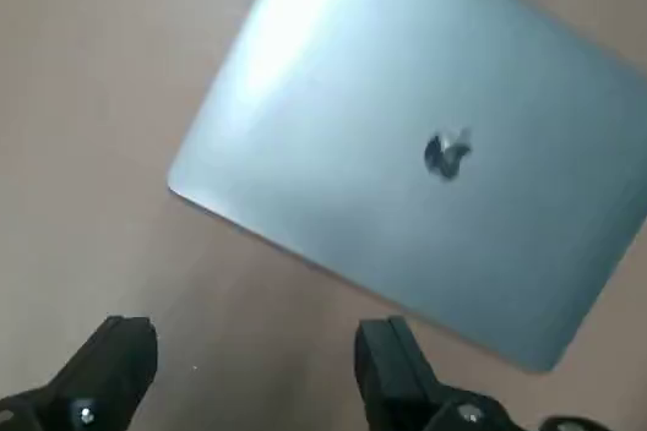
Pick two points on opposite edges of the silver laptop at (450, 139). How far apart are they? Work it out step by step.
Real size ≈ 30.6 cm
Edge pixels: (241, 31), (634, 235)
Size in the image = sqrt((634 - 241)^2 + (235 - 31)^2) = 443 px
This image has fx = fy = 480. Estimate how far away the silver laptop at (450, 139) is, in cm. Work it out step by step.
Depth = focal length * real size / size in the image = 480 * 30.6 / 443 = 33.2 cm
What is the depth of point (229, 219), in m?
0.32
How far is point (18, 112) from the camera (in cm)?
30.6
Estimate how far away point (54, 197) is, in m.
0.32
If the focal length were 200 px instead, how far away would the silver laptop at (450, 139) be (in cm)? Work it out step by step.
Depth = focal length * real size / size in the image = 200 * 30.6 / 443 = 13.8 cm
